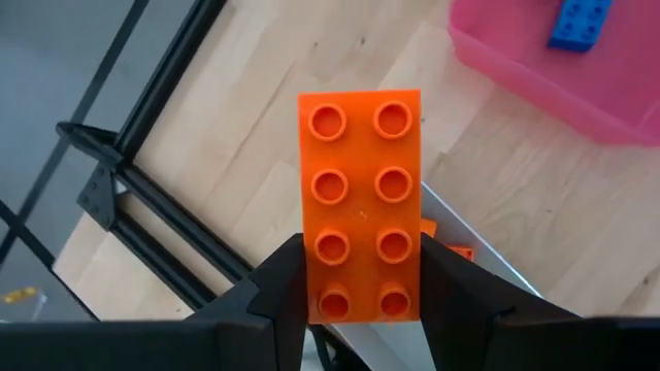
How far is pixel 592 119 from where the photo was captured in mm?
267

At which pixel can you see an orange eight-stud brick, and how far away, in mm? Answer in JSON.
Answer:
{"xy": [360, 196], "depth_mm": 91}

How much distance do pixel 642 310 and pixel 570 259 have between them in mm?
66

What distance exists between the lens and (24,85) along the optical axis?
5.235 ft

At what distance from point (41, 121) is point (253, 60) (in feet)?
5.802

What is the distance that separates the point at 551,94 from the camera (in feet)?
0.892

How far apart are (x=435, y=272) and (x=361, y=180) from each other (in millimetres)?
30

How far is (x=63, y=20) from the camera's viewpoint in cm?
153.3

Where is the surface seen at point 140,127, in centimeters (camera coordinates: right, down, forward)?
(-22.6, -7.3, 39.1)

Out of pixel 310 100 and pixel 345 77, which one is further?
pixel 345 77

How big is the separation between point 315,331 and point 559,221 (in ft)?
0.798

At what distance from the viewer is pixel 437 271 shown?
0.080 meters

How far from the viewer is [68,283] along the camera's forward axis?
1.411 ft

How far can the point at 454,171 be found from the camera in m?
0.315

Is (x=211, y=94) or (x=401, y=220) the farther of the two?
(x=211, y=94)

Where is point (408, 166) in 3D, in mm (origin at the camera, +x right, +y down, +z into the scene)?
(20, -6, 89)

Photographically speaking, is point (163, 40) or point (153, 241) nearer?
point (153, 241)

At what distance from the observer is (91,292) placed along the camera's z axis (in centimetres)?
42.0
